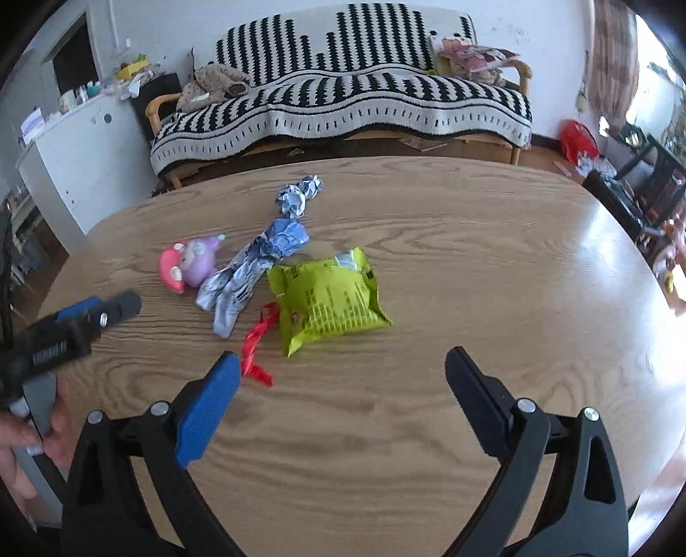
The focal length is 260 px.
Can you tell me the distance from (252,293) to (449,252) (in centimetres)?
20.2

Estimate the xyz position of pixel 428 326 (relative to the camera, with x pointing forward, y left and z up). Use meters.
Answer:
(0.207, -0.069, -0.038)

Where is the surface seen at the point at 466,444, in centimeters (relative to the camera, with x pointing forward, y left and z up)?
(14.4, -8.5, -11.4)

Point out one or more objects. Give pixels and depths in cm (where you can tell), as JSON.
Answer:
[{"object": "long crumpled blue-white wrapper", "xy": [254, 270], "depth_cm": 23.5}, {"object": "oval wooden table", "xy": [472, 279], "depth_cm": 23.1}, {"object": "green snack bag", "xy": [329, 294], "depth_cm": 19.0}, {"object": "red ribbon scrap", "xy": [249, 347], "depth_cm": 19.1}, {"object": "white cabinet", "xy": [78, 150]}, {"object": "black-and-white striped throw", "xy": [343, 97], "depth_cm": 77.2}]

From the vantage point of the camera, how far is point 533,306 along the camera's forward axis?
20.3cm

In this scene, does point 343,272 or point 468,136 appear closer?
point 343,272

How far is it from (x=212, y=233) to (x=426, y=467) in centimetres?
34.7

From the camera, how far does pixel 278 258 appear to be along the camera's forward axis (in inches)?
9.63

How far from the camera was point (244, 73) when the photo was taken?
3.290ft

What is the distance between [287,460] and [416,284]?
7.18 inches

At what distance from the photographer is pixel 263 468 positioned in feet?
0.479

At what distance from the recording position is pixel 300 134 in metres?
0.856

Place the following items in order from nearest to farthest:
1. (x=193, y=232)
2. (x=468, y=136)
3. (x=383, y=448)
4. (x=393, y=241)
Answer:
(x=383, y=448), (x=393, y=241), (x=193, y=232), (x=468, y=136)

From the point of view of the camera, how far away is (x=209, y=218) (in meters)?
0.341

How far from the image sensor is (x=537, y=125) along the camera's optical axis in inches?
52.97

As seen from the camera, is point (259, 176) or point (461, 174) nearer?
point (461, 174)

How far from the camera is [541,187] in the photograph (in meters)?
0.326

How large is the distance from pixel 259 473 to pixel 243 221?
11.38 inches
